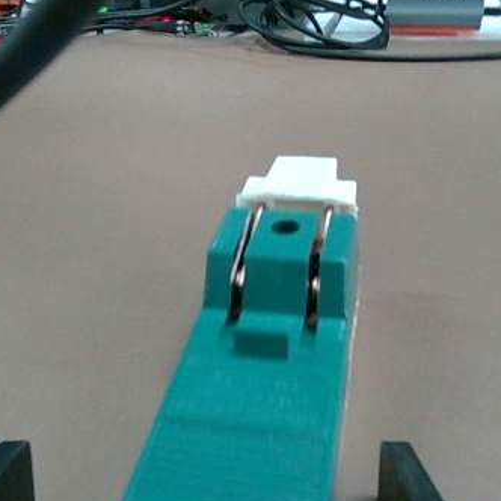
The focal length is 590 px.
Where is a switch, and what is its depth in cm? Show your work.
Pixel: (257, 391)
Edges: (174, 373), (345, 392)
Span in the image = √((345 − 174)² + (392 − 373)²) = 172 px
Real span ≈ 4.4 cm
Depth = focal length × real span / span in the image = 590 × 4.4 / 172 = 15.1 cm
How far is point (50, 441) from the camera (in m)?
0.173
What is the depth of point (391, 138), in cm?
35.1
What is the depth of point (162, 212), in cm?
28.9
